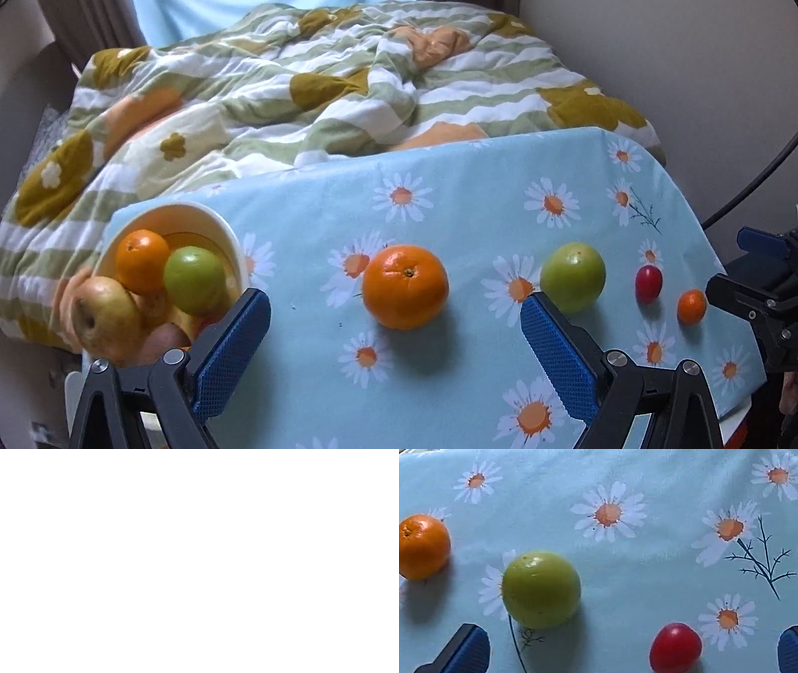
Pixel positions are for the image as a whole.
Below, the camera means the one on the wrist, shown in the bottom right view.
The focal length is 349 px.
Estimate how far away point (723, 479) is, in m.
0.293
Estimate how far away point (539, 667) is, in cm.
22.4
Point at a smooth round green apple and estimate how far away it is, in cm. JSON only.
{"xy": [541, 590], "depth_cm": 20.7}
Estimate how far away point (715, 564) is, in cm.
25.2
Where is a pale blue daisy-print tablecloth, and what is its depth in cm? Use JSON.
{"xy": [687, 485], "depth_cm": 29.3}
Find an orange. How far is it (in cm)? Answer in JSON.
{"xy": [419, 547], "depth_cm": 24.3}
